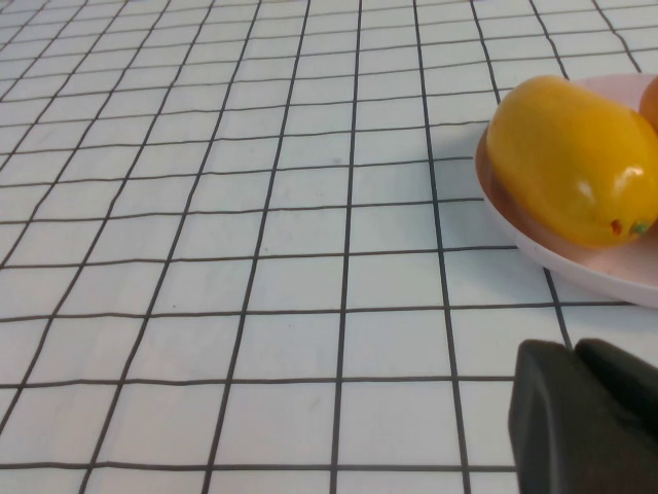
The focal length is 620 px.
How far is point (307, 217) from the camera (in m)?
0.353
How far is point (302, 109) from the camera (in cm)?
44.6
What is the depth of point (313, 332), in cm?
28.8
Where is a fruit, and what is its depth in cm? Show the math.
Position in the image: (574, 154)
Edges: (547, 226), (606, 99)
Apparent span = √((606 − 547)² + (226 − 99)²) = 140 px
Physical span ≈ 6.5 cm
Depth = focal length × physical span ÷ apparent span = 620 × 6.5 ÷ 140 = 28.8 cm
